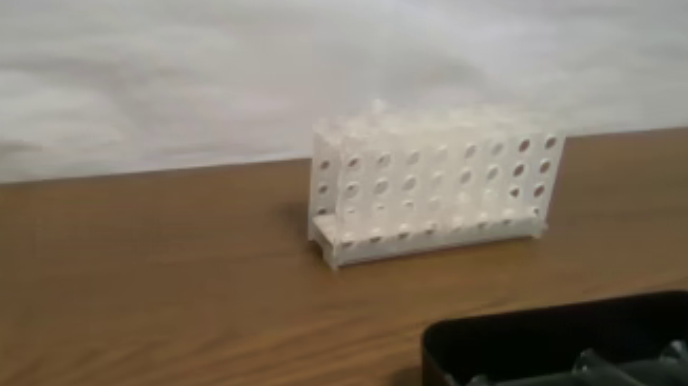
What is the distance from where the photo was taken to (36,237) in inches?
19.48

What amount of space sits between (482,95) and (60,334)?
48.2cm

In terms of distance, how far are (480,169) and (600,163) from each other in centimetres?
24.6

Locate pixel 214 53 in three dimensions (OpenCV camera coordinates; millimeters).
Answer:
(-115, -121, 598)

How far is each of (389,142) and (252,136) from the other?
0.662 feet

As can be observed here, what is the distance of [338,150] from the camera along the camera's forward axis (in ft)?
1.551

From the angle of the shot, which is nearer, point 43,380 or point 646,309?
point 43,380

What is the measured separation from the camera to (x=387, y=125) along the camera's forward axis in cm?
50.3

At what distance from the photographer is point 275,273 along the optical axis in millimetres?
480

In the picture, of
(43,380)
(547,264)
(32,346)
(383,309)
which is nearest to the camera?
(43,380)

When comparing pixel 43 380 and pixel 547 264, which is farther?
pixel 547 264

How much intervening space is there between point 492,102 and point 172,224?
36.1 cm

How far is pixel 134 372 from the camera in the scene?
370mm

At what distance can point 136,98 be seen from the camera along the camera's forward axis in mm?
588

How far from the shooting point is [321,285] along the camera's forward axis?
1.544 feet

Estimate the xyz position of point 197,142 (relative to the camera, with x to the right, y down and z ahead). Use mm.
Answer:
(-137, -47, 626)

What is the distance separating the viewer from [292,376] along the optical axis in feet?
1.249

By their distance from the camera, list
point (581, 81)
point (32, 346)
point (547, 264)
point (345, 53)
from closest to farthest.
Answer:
point (32, 346) → point (547, 264) → point (345, 53) → point (581, 81)

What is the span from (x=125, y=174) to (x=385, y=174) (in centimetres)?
26.2

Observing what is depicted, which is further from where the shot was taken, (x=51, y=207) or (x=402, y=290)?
(x=51, y=207)

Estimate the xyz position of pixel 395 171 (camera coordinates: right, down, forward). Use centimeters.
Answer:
(3.4, -1.4, 48.8)

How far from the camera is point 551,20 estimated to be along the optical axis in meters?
0.707

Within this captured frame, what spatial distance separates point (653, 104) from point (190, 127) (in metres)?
0.500
